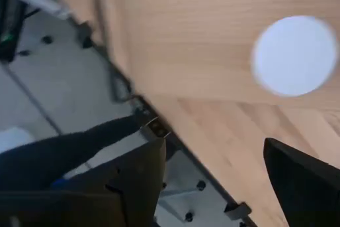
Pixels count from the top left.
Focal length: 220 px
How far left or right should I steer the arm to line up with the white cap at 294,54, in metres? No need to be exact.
right: 0.04
